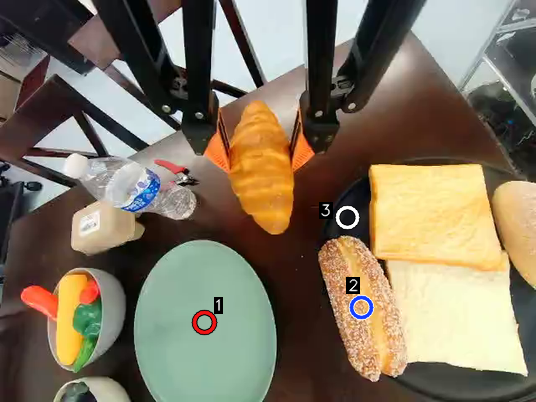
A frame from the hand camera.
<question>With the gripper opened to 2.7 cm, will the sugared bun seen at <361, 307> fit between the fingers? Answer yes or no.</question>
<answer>No</answer>
